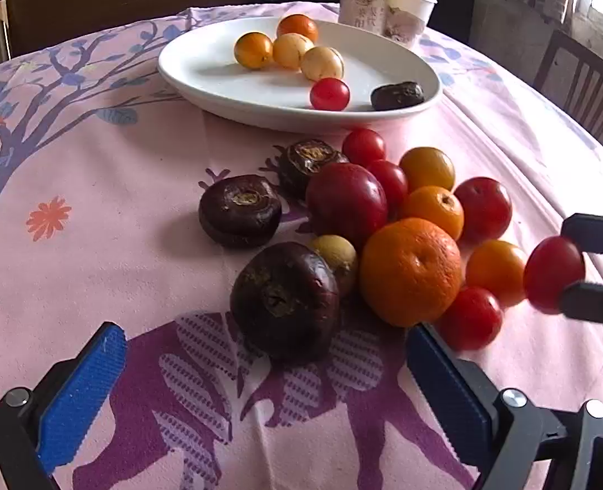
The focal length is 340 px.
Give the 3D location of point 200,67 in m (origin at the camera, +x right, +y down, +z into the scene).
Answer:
(-0.092, -0.168, 0.282)

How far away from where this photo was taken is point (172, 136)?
0.724 feet

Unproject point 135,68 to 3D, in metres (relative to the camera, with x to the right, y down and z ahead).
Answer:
(-0.178, -0.195, 0.307)

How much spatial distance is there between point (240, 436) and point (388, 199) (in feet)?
0.44

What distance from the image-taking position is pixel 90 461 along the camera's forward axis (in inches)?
3.74

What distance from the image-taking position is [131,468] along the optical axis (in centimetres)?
9.8

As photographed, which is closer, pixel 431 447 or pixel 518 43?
pixel 431 447

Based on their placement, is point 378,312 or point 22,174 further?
point 22,174

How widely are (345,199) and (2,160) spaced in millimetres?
269

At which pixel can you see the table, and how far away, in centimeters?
(59,288), 13.9 centimeters

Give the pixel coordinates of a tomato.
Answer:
(553, 274)

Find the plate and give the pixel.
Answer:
(209, 85)

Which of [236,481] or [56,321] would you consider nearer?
[236,481]

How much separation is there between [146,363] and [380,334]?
0.338ft

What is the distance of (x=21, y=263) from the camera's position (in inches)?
5.62

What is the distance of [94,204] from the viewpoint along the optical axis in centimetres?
17.5

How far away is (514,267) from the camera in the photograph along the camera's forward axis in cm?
14.5

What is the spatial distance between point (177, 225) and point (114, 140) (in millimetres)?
102

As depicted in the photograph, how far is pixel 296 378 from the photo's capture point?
0.433 feet

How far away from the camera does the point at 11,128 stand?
0.723 ft
